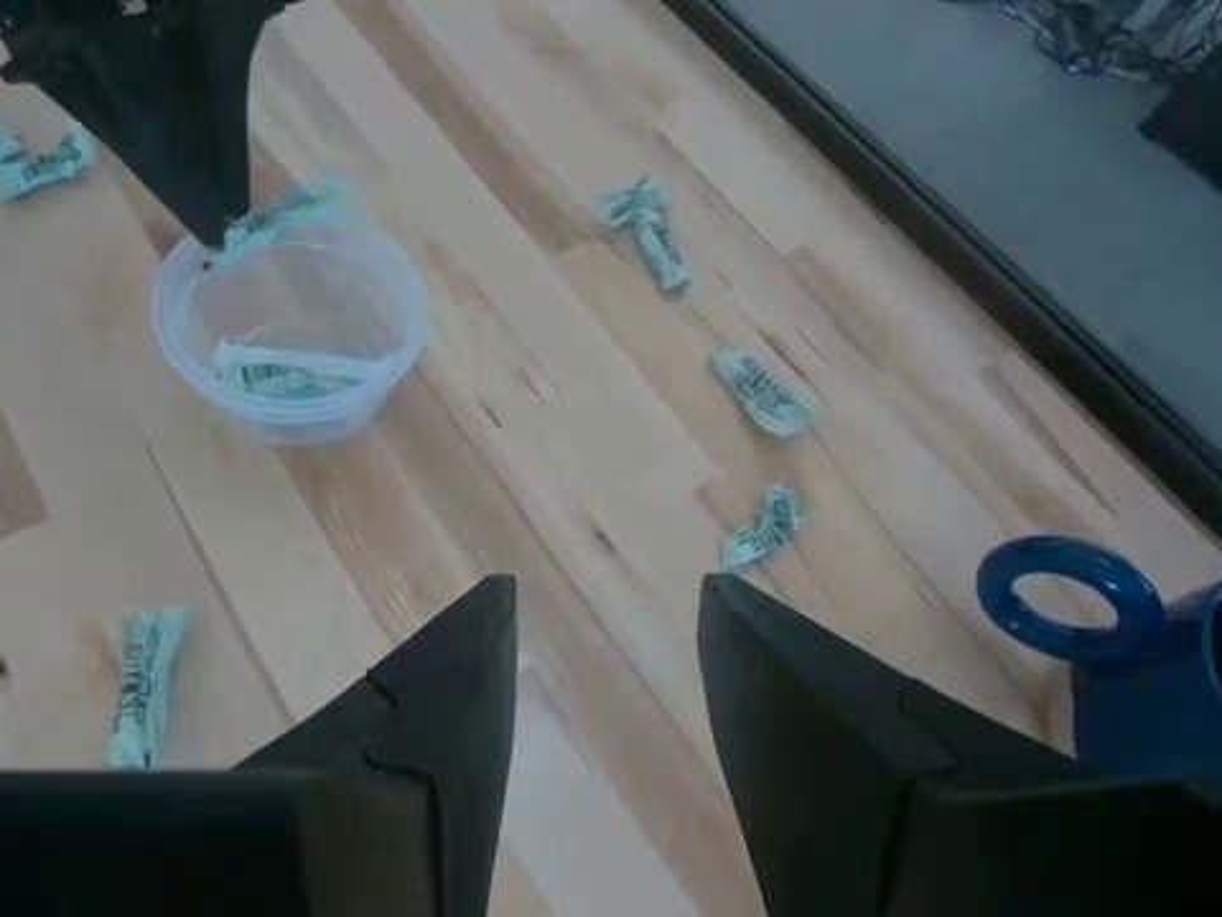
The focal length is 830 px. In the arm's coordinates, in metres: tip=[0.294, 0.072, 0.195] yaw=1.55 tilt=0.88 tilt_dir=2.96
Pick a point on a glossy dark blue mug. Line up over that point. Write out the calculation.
Glossy dark blue mug: pixel (1210, 676)
Going straight down, the gripper lands at: (441, 806)
Error right in the image ~ 0.261 m
Error up in the image ~ 0.040 m
Image right, in the arm's axes = (cos(yaw), sin(yaw)) = (cos(1.55), sin(1.55)) = (0.021, 1.000)
Image up, in the arm's axes = (-sin(yaw), cos(yaw)) = (-1.000, 0.021)
Move = error right * image right + error up * image up = 0.261 * (0.021, 1.000) + 0.040 * (-1.000, 0.021) = (-0.035, 0.262) m
New position = tip + move = (0.294, 0.072) + (-0.035, 0.262) = (0.259, 0.334) m
Distance to move = sqrt((-0.035)**2 + 0.262**2) = 0.264 m
Lined up before moving (within 0.02 m)? 0.264 >= 0.02, so no
